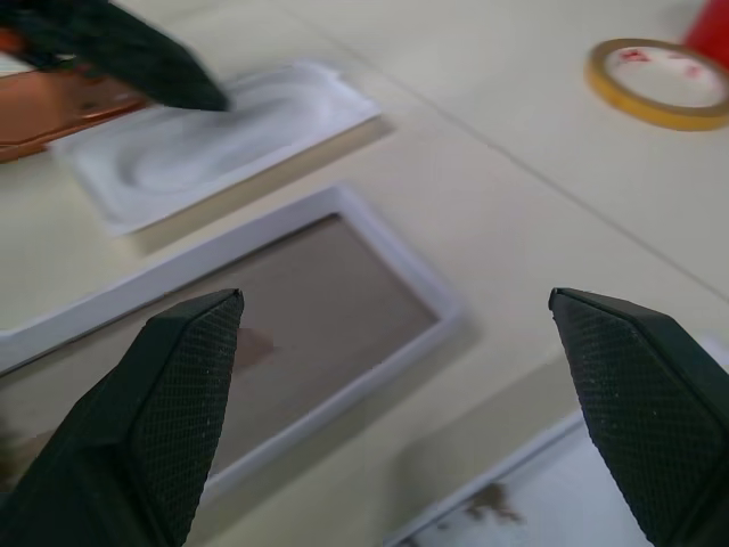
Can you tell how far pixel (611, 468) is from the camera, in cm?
It's 7.9 cm away.
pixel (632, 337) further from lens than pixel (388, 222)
No.
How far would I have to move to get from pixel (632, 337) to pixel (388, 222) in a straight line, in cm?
~16.8 cm
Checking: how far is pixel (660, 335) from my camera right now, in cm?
The camera is 7.1 cm from pixel (660, 335).
